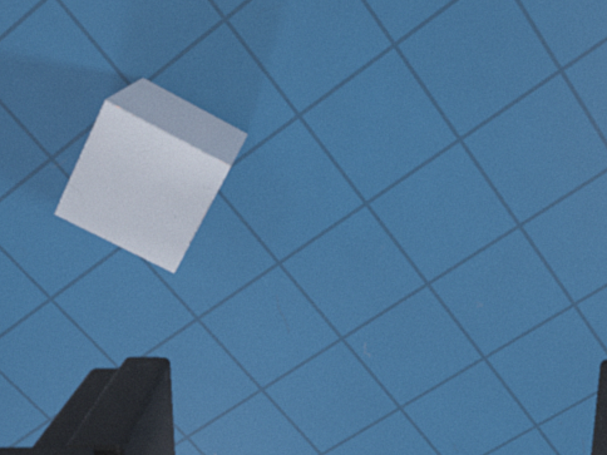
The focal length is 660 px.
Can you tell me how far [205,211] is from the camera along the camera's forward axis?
0.160 m

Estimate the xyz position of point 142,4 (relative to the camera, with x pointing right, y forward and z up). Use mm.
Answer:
(-42, 173, 59)

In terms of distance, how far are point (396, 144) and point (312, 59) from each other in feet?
0.109

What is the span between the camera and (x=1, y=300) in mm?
208

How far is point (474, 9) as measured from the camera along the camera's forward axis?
17.0 cm

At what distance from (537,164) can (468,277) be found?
39 millimetres

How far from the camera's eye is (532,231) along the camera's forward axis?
192mm

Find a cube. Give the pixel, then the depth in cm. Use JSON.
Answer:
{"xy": [149, 172], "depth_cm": 15.7}

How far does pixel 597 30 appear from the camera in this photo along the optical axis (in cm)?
17.0

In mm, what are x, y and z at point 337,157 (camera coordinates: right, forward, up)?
(10, 186, 20)

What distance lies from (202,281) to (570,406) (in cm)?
12.5

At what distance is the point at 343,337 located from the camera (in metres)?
0.208

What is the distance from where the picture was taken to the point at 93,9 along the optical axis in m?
0.174

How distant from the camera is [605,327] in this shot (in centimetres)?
20.2

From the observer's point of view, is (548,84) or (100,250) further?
(100,250)

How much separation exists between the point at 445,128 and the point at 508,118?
0.017 metres
